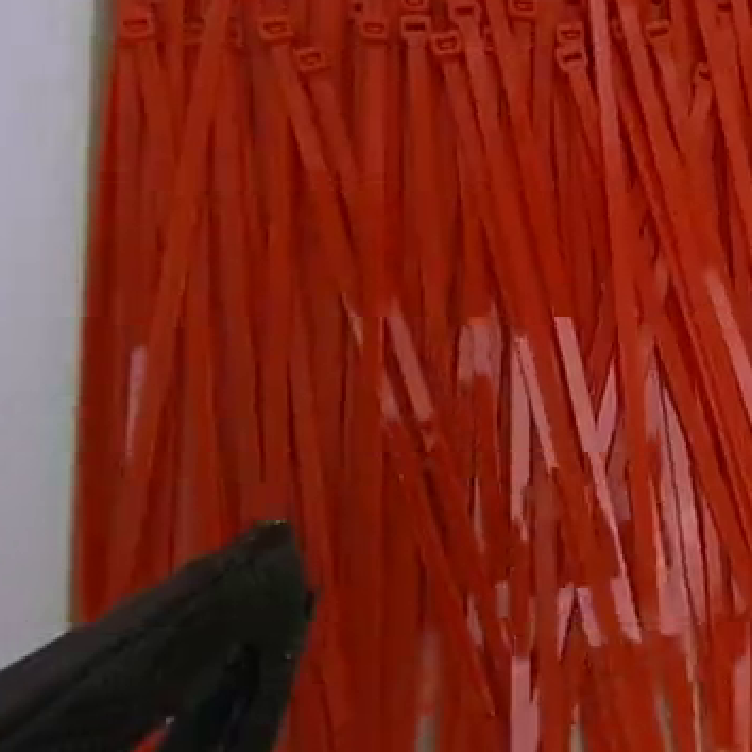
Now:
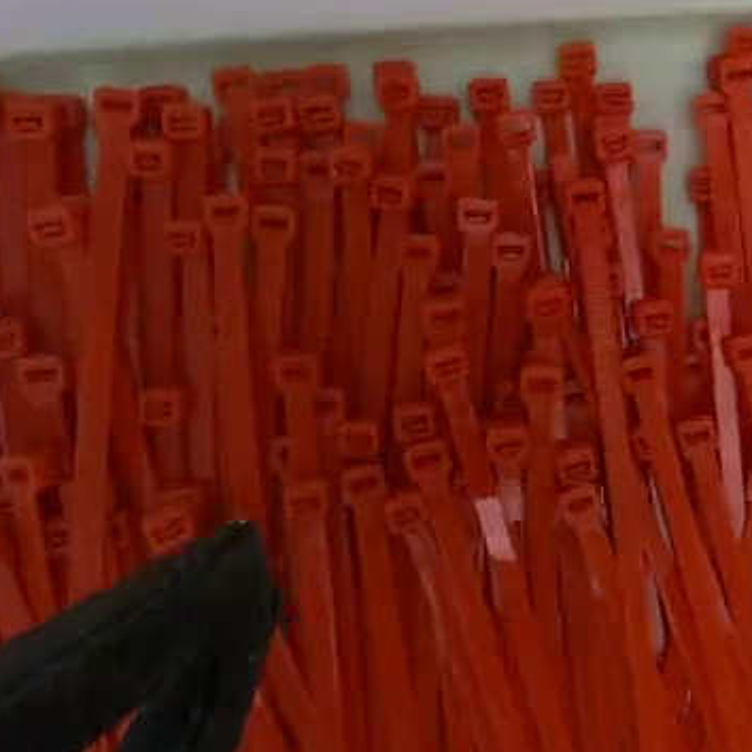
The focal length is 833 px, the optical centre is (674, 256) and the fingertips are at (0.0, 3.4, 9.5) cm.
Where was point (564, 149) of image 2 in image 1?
out of view
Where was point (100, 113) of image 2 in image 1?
out of view
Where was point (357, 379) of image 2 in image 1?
out of view
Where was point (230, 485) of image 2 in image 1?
[317, 17]
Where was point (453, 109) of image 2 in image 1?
out of view
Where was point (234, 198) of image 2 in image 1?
out of view
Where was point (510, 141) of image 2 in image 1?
out of view
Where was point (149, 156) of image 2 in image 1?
out of view
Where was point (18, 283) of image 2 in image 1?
out of view
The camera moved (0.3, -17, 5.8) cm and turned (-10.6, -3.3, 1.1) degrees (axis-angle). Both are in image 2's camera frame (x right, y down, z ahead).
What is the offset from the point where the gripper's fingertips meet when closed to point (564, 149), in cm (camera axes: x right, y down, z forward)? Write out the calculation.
In image 1: out of view, so can't triangulate
Depth ~ 20.5 cm
Right of the camera = (x - centre x) * depth / focal length = (564 - 674) * 20.5 / 833 = -2.7 cm
Down from the camera = (y - centre y) * depth / focal length = (149 - 256) * 20.5 / 833 = -2.6 cm
Offset = (right, down, depth) - fingertips = (-2.7, -2.6, 20.5) - (0.0, 3.4, 9.5) = (-2.7, -6.0, 11.0) cm
Between the fingers? no
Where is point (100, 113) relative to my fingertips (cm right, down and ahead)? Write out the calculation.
In image 1: out of view, so can't triangulate
Depth ~ 18.2 cm
Right of the camera ~ -12.7 cm
Down from the camera ~ -3.2 cm
Offset = (right, down, depth) - fingertips = (-12.7, -3.2, 18.2) - (0.0, 3.4, 9.5) = (-12.7, -6.6, 8.7) cm
Between the fingers? no
